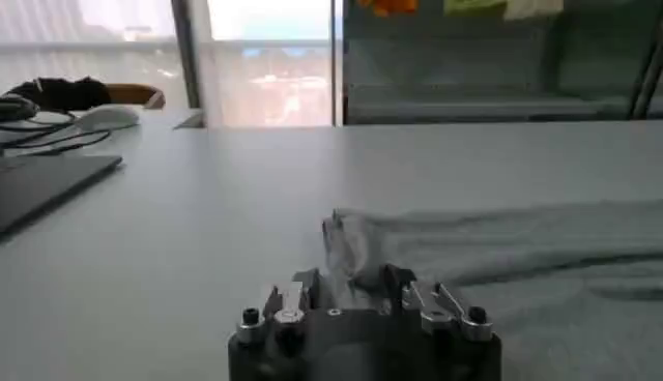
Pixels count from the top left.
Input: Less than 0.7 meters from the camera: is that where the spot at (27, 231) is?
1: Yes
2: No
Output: 1
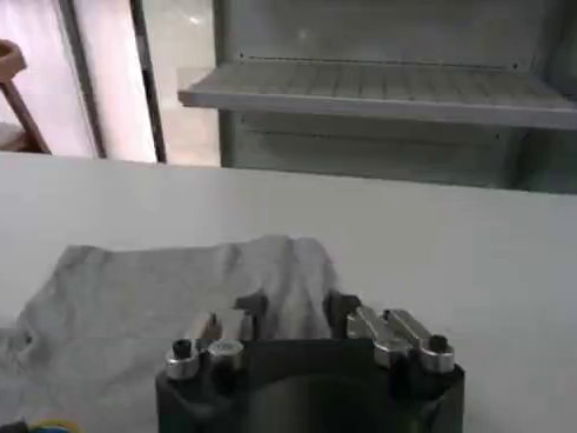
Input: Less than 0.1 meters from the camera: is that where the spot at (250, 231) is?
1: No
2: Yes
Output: 1
